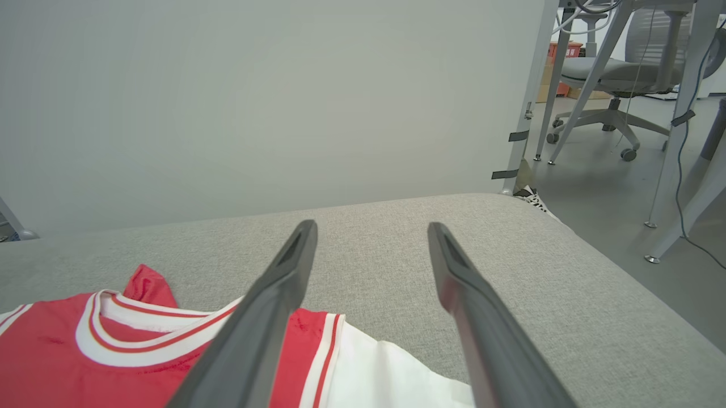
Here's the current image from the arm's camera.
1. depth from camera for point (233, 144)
22 in
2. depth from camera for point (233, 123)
21 in
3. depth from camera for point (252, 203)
25 in
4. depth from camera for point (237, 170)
23 in
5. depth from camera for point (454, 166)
25 in
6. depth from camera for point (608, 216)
39 in
